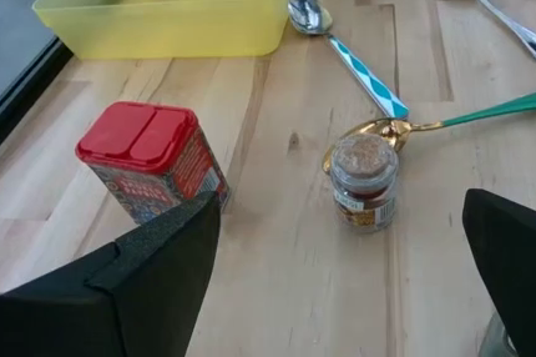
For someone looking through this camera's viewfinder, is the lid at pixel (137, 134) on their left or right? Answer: left
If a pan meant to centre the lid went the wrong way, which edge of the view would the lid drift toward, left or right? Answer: left
